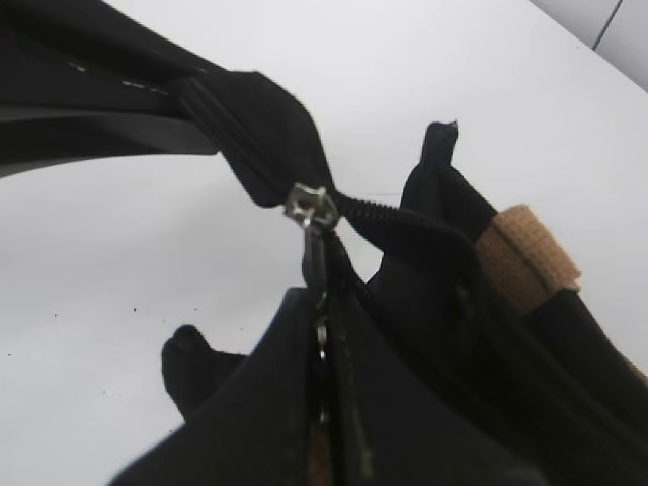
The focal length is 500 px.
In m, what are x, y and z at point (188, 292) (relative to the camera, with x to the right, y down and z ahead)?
(-0.093, 0.046, 0.337)

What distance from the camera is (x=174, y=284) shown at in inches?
13.41

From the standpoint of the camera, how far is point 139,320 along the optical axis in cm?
32.9

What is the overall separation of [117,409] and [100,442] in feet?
0.065

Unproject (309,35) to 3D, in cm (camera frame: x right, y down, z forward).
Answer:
(-1.5, -17.0, 45.0)

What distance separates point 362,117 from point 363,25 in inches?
4.11

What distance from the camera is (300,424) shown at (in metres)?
0.068

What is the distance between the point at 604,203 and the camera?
359mm

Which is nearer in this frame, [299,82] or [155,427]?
[155,427]

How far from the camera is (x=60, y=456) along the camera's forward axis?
293mm

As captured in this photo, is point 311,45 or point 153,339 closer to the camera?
point 153,339

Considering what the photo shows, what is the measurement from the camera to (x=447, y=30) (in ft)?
1.463

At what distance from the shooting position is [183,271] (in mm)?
345

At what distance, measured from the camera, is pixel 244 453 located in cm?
6.0

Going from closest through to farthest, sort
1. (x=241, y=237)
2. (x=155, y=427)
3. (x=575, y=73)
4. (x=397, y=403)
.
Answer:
(x=397, y=403) < (x=155, y=427) < (x=241, y=237) < (x=575, y=73)

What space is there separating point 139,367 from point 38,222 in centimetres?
14.2

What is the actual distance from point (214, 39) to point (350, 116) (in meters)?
0.153
